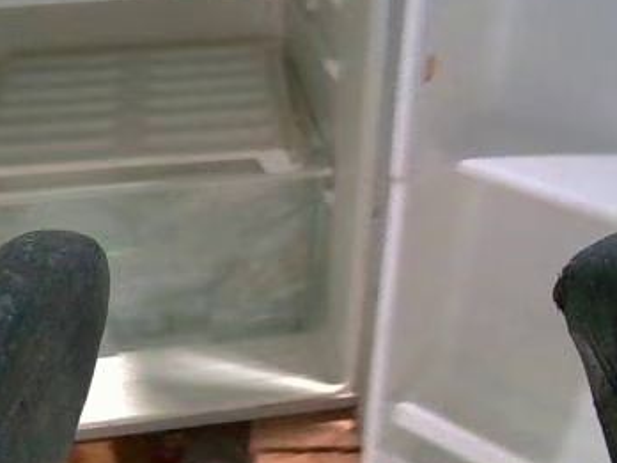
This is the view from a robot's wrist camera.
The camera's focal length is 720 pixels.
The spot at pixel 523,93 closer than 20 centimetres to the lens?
no
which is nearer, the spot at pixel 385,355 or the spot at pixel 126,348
Closer: the spot at pixel 385,355
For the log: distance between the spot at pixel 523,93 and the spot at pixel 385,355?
The distance is about 20.9 centimetres.
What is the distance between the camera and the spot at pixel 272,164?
Around 67.4 centimetres.
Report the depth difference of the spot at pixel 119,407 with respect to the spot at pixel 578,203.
Estimated 35.2 centimetres.
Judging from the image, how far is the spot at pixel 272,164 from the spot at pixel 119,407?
Approximately 30.4 centimetres.
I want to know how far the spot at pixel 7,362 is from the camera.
6.7 centimetres from the camera.
